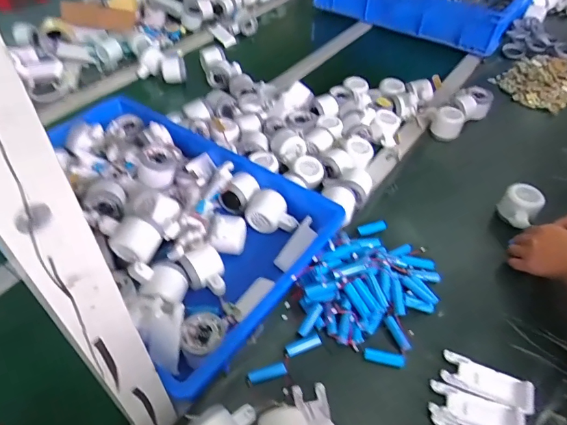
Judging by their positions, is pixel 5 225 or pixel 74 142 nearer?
pixel 5 225

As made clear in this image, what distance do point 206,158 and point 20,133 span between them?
1.925 ft

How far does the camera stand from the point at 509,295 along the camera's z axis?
643 millimetres

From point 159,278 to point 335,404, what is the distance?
0.283 meters

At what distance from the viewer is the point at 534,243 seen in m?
0.609

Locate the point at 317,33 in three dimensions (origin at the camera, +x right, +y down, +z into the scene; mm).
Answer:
(122, -664, 1515)

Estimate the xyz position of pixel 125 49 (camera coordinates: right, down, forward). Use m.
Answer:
(-0.460, -0.473, 1.160)

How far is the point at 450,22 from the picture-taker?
4.063 ft

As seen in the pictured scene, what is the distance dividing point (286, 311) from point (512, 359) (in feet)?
1.002

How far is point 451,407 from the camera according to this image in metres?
0.516

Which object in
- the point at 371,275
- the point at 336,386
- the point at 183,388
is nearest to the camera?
the point at 183,388

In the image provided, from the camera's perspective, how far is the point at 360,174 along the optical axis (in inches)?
29.80

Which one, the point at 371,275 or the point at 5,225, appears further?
the point at 371,275

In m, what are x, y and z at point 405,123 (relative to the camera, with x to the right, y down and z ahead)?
(0.274, -0.201, 0.936)

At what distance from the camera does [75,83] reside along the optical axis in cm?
103.9

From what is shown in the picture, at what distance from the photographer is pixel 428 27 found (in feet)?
4.233

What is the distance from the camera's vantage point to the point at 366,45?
1.252 m

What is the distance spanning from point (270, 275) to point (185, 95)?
0.671 metres

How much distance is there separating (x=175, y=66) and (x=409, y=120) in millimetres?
601

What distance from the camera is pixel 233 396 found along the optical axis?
19.72 inches

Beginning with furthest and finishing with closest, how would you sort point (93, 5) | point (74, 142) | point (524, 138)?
point (93, 5)
point (524, 138)
point (74, 142)

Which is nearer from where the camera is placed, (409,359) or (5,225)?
(5,225)

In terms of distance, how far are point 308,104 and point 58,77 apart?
0.656 metres
